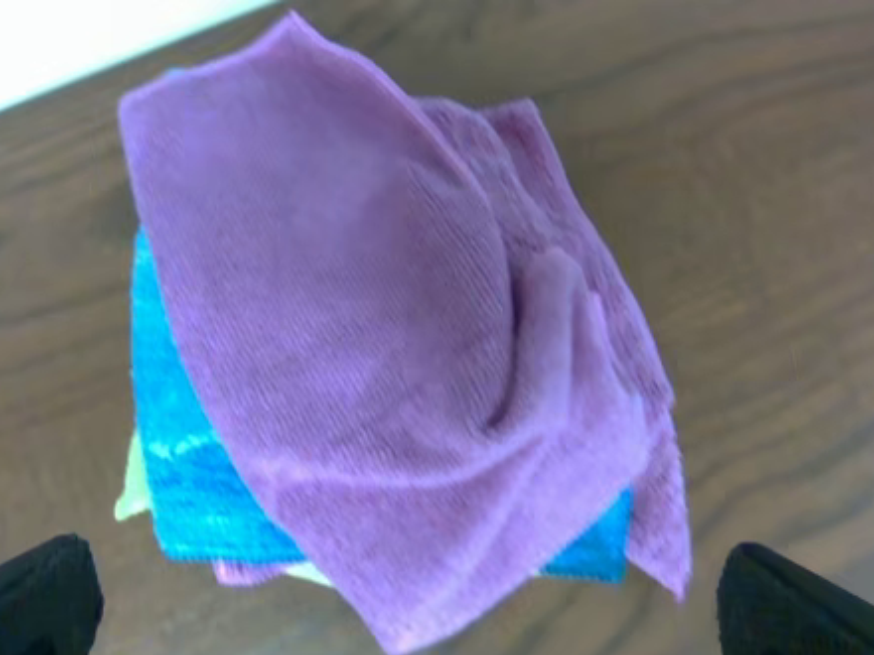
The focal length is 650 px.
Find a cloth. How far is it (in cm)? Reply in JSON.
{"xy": [414, 338], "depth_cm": 21.3}
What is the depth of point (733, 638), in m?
0.09
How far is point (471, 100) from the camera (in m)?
0.31
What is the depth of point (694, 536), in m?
0.26
